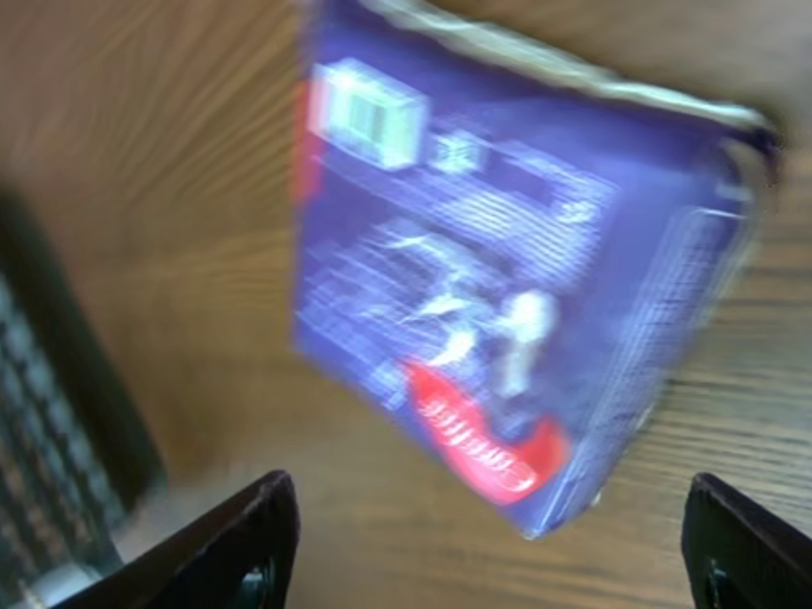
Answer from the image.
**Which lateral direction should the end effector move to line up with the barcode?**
left

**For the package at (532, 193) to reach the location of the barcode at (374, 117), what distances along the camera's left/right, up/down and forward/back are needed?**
1.5 in left / 0.9 in up / 0.7 in forward

